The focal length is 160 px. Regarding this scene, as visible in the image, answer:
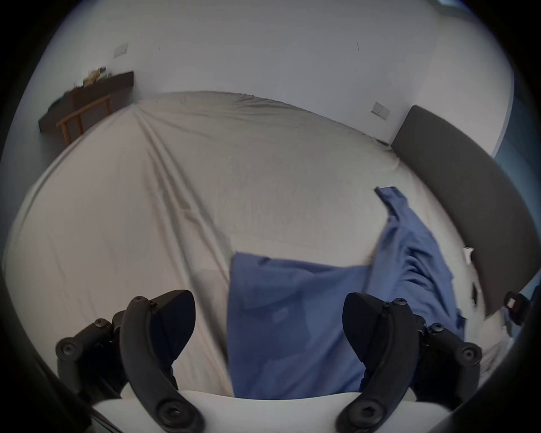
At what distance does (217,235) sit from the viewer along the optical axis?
7.94 inches

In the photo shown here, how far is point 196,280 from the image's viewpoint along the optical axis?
0.157 m

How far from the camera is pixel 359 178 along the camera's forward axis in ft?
1.389

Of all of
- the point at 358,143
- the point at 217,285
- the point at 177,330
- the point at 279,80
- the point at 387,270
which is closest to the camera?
the point at 177,330

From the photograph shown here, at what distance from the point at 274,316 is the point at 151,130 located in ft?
1.866

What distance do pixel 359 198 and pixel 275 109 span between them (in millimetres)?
701

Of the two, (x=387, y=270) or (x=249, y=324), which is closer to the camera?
(x=249, y=324)

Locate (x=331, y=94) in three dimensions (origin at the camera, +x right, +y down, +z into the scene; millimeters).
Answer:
(437, -884, 881)

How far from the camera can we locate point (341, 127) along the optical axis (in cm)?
89.7

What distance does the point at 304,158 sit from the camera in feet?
1.328

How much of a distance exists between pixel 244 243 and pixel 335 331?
0.532ft

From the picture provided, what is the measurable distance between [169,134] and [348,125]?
49.03 inches

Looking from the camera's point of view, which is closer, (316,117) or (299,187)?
(299,187)

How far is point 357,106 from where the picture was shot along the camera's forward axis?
3.019 feet

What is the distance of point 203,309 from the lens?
0.139m

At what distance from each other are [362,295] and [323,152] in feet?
1.587

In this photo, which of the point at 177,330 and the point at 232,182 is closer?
the point at 177,330

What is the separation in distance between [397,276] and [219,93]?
1.248 meters

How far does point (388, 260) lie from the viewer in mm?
230

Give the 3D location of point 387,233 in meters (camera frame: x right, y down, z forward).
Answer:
(0.250, 0.035, 0.283)

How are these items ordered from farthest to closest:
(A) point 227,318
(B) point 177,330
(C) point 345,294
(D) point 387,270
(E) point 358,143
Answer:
(E) point 358,143 > (D) point 387,270 > (C) point 345,294 > (A) point 227,318 > (B) point 177,330

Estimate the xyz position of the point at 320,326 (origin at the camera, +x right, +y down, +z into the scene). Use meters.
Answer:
(0.058, 0.127, 0.154)

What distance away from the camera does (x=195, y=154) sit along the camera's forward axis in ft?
1.023
